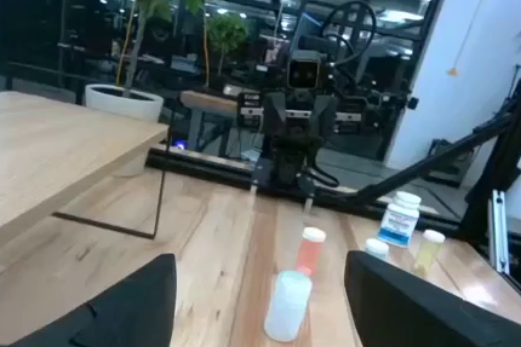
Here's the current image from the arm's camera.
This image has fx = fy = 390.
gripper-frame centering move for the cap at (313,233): 0.094 m to the right, 0.138 m down.
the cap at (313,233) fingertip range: 0.369 m.
